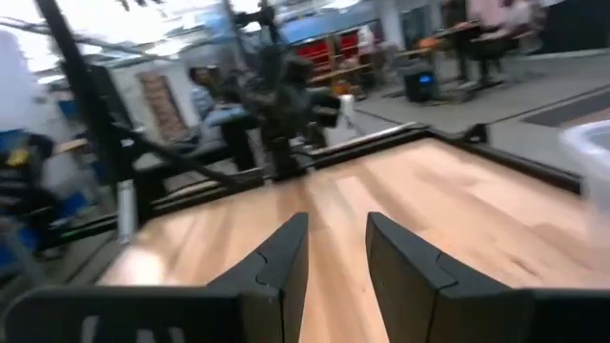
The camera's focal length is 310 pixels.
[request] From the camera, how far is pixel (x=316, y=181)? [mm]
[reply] 682 mm
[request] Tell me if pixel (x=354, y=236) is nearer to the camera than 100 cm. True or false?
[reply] true
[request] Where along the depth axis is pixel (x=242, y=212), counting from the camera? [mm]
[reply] 640 mm
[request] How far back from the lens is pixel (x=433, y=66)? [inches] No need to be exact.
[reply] 173 in
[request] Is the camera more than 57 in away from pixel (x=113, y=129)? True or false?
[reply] false
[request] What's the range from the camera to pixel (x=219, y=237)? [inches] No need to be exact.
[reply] 22 in
